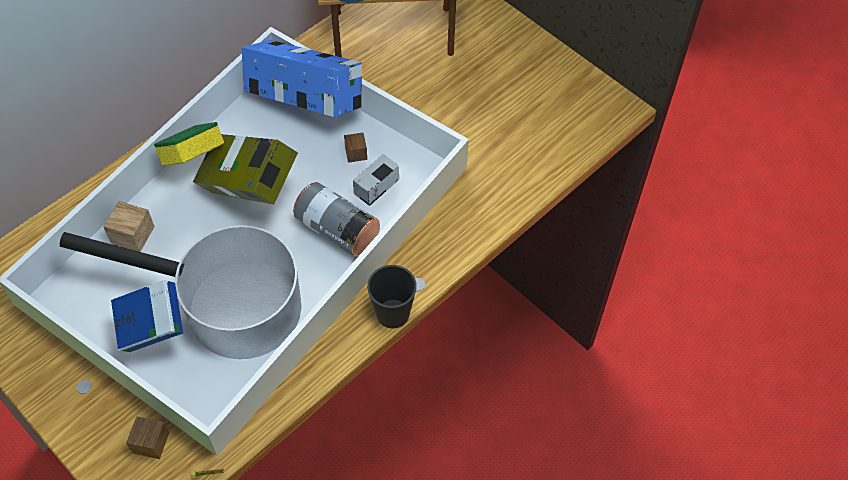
- Does the sponge at (189, 144) fall at a range of less than 3.8 m from the camera?
- yep
- How much distance separates the camera from the box at (246, 168)? Measure in m. Reply in plain English.
- In camera coordinates, the box at (246, 168) has a depth of 1.5 m.
- Please estimate how far the cube at (147, 437) lies from pixel (4, 429). Measure in m. Reply in plain English.
- The 3D distance between the cube at (147, 437) and pixel (4, 429) comes to 1.2 m.
- What's the z-distance of the cup at (392, 292) from the camera? Measure in m. Reply in plain English.
- The distance between the lens and the cup at (392, 292) is 1.6 m.
- Assess if pixel (349, 153) is at a larger distance from the camera than the cube at (147, 437).
- yep
- In this image, which is closer: pixel (82, 67) or pixel (540, 237)? Reply in plain English.
- Between pixel (82, 67) and pixel (540, 237), the one more in the foreground is pixel (82, 67).
